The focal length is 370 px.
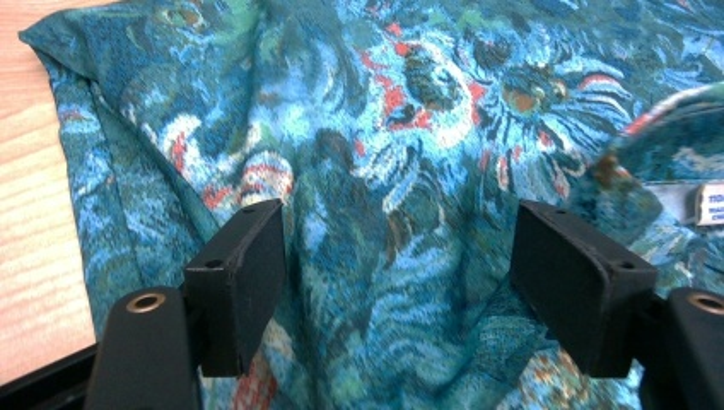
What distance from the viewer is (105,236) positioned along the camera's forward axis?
11.7cm

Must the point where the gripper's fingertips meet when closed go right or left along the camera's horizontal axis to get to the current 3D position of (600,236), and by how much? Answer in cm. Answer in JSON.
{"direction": "right", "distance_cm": 4.1}

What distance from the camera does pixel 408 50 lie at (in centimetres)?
17.0

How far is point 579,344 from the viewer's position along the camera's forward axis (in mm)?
75

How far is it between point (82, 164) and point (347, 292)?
0.335 ft

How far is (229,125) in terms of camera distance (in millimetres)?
134

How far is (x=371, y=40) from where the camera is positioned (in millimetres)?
169

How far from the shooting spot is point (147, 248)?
0.383 feet

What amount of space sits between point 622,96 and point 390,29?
0.115m

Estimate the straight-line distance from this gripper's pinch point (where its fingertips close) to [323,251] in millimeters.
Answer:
22

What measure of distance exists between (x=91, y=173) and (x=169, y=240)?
0.039m

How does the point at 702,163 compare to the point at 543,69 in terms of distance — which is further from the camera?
the point at 543,69

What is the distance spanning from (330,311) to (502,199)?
0.076m

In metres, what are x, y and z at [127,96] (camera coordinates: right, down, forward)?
(-0.085, -0.039, 0.133)

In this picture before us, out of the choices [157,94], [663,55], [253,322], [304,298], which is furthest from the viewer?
[663,55]

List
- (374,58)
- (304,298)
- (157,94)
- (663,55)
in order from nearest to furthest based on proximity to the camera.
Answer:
(304,298) → (157,94) → (374,58) → (663,55)

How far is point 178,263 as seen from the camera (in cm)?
9.9

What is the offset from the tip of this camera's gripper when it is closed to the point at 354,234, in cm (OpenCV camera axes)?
(-1.2, 0.2, 0.9)

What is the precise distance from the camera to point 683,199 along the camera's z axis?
14.2cm

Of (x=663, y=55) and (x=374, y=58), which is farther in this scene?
(x=663, y=55)

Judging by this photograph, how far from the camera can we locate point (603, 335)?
7.0 centimetres

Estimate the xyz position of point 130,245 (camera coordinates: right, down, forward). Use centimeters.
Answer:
(-7.4, 1.3, 11.7)

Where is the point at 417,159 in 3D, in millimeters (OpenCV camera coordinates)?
(20, -17, 138)

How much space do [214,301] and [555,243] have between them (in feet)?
0.238

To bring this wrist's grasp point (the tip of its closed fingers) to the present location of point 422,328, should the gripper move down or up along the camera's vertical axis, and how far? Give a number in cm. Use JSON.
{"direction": "down", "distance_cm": 3.1}

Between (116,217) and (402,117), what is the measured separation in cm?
10.8

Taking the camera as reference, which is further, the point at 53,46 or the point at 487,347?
the point at 53,46
